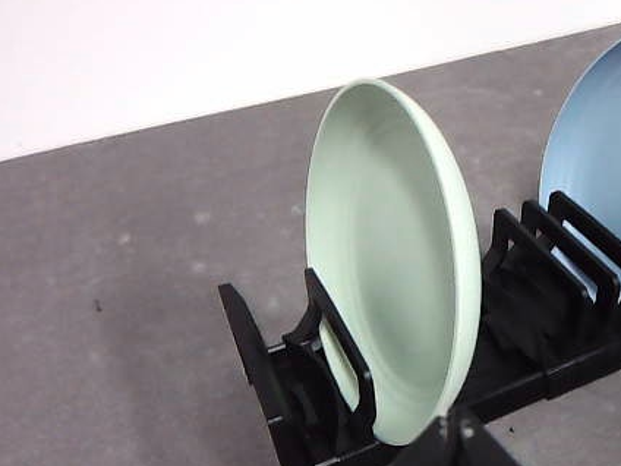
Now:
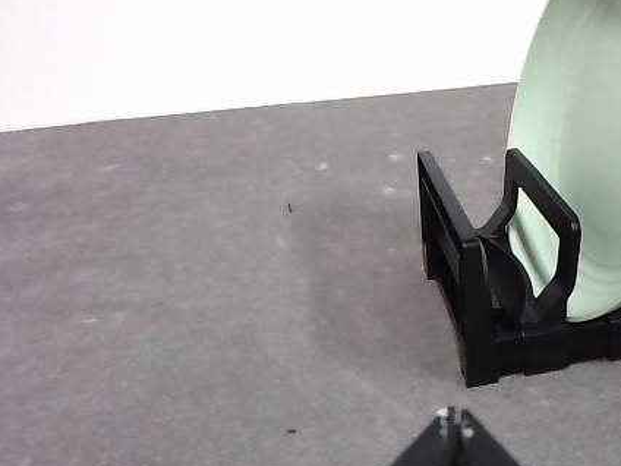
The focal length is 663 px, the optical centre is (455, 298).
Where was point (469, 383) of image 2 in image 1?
out of view
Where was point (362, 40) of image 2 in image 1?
[144, 69]
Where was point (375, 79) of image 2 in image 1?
[167, 106]
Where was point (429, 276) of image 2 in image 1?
[250, 382]
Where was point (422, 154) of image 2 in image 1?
[222, 287]
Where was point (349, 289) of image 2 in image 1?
[174, 409]
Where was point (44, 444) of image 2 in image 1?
out of view
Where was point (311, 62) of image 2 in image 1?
[90, 98]
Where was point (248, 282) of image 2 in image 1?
[68, 417]
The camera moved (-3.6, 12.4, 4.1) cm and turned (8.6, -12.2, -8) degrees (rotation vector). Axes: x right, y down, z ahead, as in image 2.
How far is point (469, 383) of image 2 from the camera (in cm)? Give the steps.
Same point in image 1: out of view, so can't triangulate
Depth by eye: about 32.5 cm
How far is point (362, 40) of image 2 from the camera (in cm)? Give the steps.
Same point in image 1: (144, 69)
Lens distortion: small
Without the rotation = (144, 69) rotated by (-8.6, 12.2, 8) degrees = (335, 160)
Shift in y = 160 - 40 = 120 px
Pixels from centre = 160 - 298 = -138 px
Depth = (focal length * move down - pixels from centre * move ahead) / shift = (663 * 12.4 - (-138) * 4.1) / 120 = (8221.2 - (-565.8)) / 120 = 8787 / 120 = 73.2 cm
